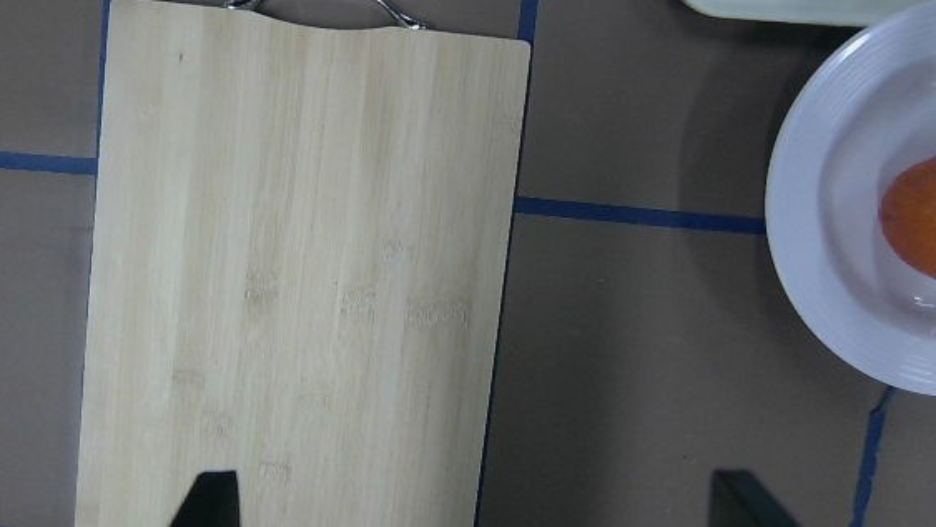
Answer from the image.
Quick one: lateral offset from the jaws to the orange located at (908, 203)? Use cm. Format: JSON Use signs: + is right.

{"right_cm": 27}

How far is the plate located at (860, 123) laterally from where the fingertips are? Use cm. Format: JSON Positive means right.

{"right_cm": 23}

Going 21 cm along the direction the fingers point: short of the orange located at (908, 203) still? Format: JSON

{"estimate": true}

How much more must the gripper move forward for its fingers to be level with the plate located at (860, 123)? Use cm. Format: JSON

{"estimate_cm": 28}

